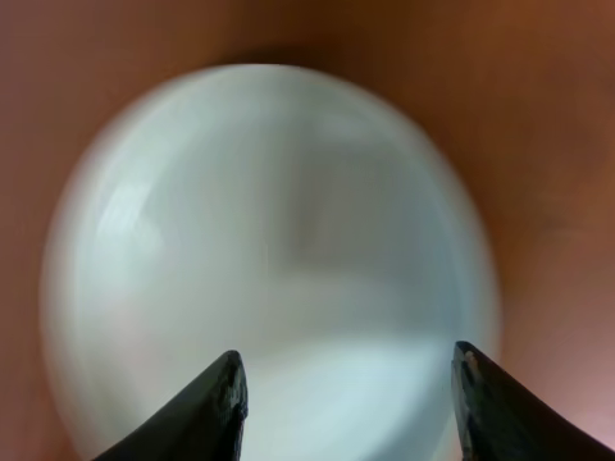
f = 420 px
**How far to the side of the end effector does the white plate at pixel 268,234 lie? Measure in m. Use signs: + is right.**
-0.031

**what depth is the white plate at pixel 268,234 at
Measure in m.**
0.182

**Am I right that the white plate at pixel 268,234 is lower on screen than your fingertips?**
no

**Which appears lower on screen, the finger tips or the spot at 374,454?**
the spot at 374,454

